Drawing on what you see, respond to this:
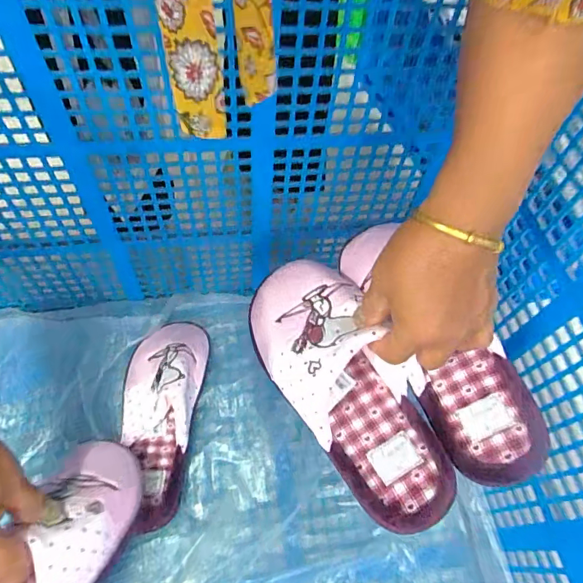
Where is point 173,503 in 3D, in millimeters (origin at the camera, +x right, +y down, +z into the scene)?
(-127, 227, 465)

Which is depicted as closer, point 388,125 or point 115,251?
point 388,125

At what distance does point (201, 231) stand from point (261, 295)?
14.3 cm

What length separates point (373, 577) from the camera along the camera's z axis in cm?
47.2

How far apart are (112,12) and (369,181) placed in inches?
11.16

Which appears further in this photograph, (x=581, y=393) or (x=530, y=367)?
(x=530, y=367)

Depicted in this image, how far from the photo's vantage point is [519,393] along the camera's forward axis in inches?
13.09

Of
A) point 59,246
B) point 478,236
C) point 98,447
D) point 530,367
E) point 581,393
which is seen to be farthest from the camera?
point 59,246

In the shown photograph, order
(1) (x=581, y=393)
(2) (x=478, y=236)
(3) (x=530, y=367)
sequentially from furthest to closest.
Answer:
(3) (x=530, y=367) > (1) (x=581, y=393) > (2) (x=478, y=236)

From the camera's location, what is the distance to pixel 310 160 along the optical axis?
0.43m

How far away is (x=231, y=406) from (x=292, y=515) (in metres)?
0.14

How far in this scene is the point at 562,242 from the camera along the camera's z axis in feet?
1.16

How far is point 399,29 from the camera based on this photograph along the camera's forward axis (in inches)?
13.19

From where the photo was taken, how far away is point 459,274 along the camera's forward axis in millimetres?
277

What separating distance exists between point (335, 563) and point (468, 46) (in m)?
0.50

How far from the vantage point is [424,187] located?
19.17 inches

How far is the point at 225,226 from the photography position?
1.634 ft

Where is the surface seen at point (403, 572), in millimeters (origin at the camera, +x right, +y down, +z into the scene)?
(122, 308, 477)

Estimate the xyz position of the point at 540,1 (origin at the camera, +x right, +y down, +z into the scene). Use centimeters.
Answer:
(11.6, -13.5, 19.8)

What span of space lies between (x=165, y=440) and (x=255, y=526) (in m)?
0.14

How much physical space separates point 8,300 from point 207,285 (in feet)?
0.85

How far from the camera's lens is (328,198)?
0.49m
